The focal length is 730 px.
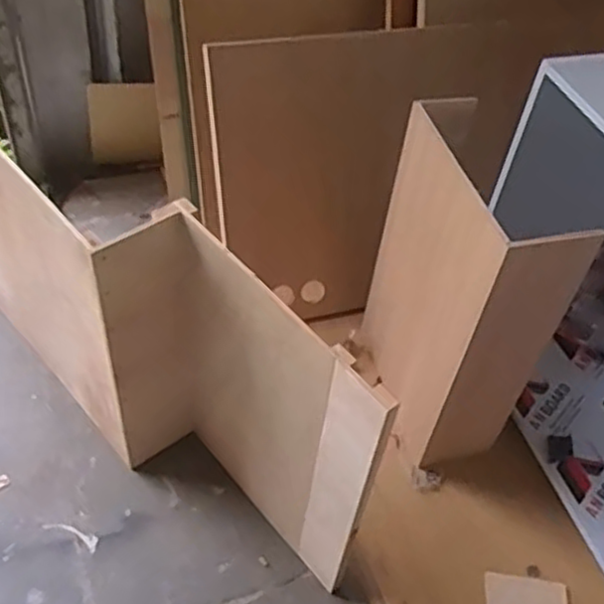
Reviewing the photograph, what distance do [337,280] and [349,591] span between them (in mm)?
739

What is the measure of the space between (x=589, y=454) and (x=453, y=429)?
1.107ft

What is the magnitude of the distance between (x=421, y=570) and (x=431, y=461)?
0.241m

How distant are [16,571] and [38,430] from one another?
0.330 metres

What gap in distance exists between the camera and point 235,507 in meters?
1.575

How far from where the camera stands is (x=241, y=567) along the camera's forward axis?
1.491 m

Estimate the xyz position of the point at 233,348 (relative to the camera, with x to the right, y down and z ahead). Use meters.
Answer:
(-0.121, 0.084, 1.301)

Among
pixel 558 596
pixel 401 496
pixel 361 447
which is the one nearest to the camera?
pixel 361 447

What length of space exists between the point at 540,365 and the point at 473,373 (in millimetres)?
467

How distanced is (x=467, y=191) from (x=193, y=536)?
90.6 centimetres

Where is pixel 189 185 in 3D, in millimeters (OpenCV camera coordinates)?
(-279, -288, 1819)

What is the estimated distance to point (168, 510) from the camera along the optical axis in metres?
1.565

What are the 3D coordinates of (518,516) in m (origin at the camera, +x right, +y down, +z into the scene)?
(0.463, 0.459, 1.537)

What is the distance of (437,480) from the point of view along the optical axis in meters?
1.589

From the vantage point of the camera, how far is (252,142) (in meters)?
1.665

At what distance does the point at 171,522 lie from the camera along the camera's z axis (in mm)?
1544

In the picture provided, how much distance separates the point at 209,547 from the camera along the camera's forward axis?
151.3 centimetres

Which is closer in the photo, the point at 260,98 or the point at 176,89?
the point at 260,98

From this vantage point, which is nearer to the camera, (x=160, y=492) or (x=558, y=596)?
(x=558, y=596)

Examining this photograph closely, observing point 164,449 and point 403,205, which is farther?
point 164,449

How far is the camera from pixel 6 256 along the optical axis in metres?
1.638

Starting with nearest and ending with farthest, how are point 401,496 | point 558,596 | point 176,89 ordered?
1. point 558,596
2. point 401,496
3. point 176,89

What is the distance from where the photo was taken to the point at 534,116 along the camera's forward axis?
1.427 metres
